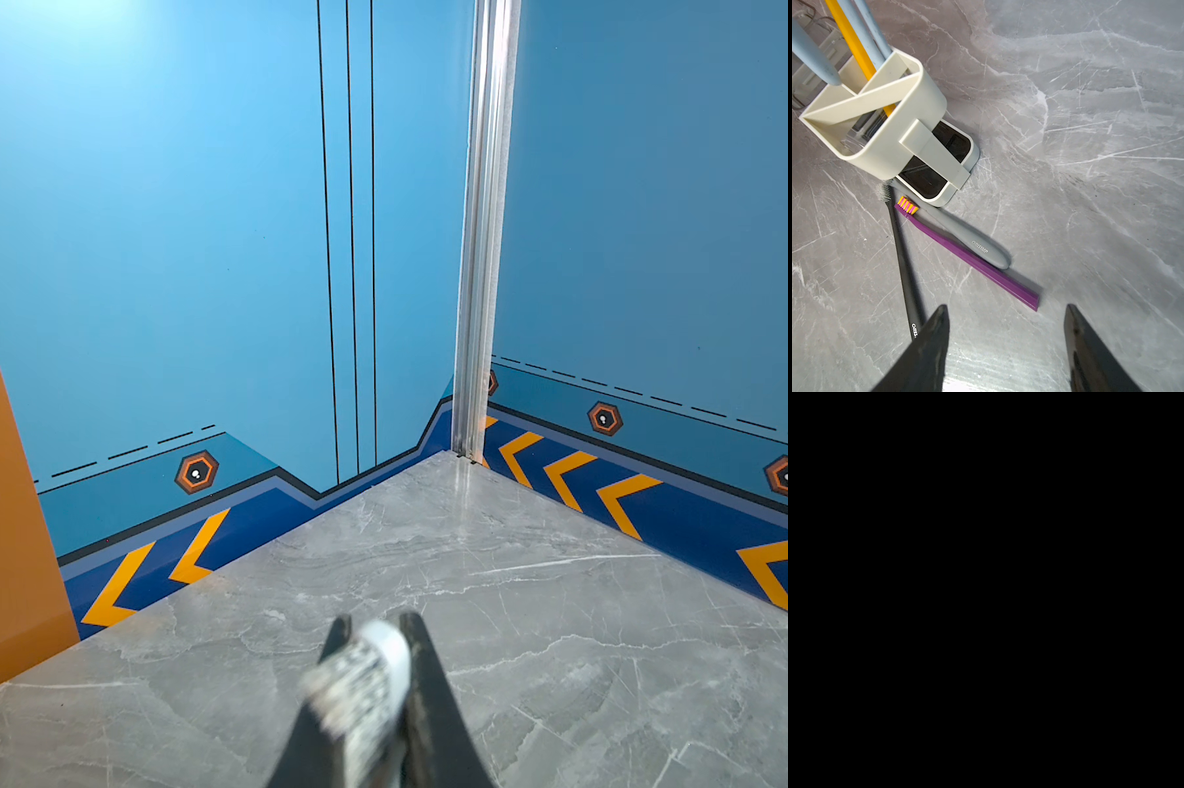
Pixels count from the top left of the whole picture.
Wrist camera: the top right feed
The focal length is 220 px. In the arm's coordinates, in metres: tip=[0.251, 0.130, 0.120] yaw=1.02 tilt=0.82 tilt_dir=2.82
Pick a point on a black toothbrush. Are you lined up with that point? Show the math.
Black toothbrush: at (903, 265)
Spot straight below the gripper: (1035, 295)
Gap right in the image ~ -0.136 m
Gap up in the image ~ 0.022 m
Image right, in the arm's axes = (cos(yaw), sin(yaw)) = (cos(1.02), sin(1.02)) = (0.523, 0.852)
Image up, in the arm's axes = (-sin(yaw), cos(yaw)) = (-0.852, 0.523)
Move = gap right * image right + gap up * image up = -0.136 * (0.523, 0.852) + 0.022 * (-0.852, 0.523) = (-0.090, -0.104) m
Target = tip + move = (0.251, 0.130) + (-0.090, -0.104) = (0.161, 0.026) m
Length of the move = sqrt((-0.090)**2 + (-0.104)**2) = 0.138 m
Lined up (within 0.02 m)? 0.138 >= 0.02, so no
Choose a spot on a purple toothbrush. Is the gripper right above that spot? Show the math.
Purple toothbrush: at (971, 258)
Spot straight below the gripper: (1035, 295)
Gap right in the image ~ -0.059 m
Gap up in the image ~ 0.029 m
Image right, in the arm's axes = (cos(yaw), sin(yaw)) = (cos(1.02), sin(1.02)) = (0.523, 0.852)
Image up, in the arm's axes = (-sin(yaw), cos(yaw)) = (-0.852, 0.523)
Move = gap right * image right + gap up * image up = -0.059 * (0.523, 0.852) + 0.029 * (-0.852, 0.523) = (-0.056, -0.035) m
Target = tip + move = (0.251, 0.130) + (-0.056, -0.035) = (0.195, 0.095) m
Length of the move = sqrt((-0.056)**2 + (-0.035)**2) = 0.066 m
Lined up (within 0.02 m)? 0.066 >= 0.02, so no
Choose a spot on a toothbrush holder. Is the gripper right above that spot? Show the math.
Toothbrush holder: at (917, 99)
Spot straight below the gripper: (1035, 295)
Gap right in the image ~ -0.064 m
Gap up in the image ~ 0.119 m
Image right, in the arm's axes = (cos(yaw), sin(yaw)) = (cos(1.02), sin(1.02)) = (0.523, 0.852)
Image up, in the arm's axes = (-sin(yaw), cos(yaw)) = (-0.852, 0.523)
Move = gap right * image right + gap up * image up = -0.064 * (0.523, 0.852) + 0.119 * (-0.852, 0.523) = (-0.135, 0.008) m
Target = tip + move = (0.251, 0.130) + (-0.135, 0.008) = (0.116, 0.138) m
Length of the move = sqrt((-0.135)**2 + 0.008**2) = 0.135 m
Lined up (within 0.02 m)? 0.135 >= 0.02, so no
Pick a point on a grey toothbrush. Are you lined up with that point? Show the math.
Grey toothbrush: at (971, 237)
Spot straight below the gripper: (1035, 295)
Gap right in the image ~ -0.062 m
Gap up in the image ~ 0.047 m
Image right, in the arm's axes = (cos(yaw), sin(yaw)) = (cos(1.02), sin(1.02)) = (0.523, 0.852)
Image up, in the arm's axes = (-sin(yaw), cos(yaw)) = (-0.852, 0.523)
Move = gap right * image right + gap up * image up = -0.062 * (0.523, 0.852) + 0.047 * (-0.852, 0.523) = (-0.072, -0.028) m
Target = tip + move = (0.251, 0.130) + (-0.072, -0.028) = (0.179, 0.102) m
Length of the move = sqrt((-0.072)**2 + (-0.028)**2) = 0.077 m
Lined up (within 0.02 m)? 0.077 >= 0.02, so no
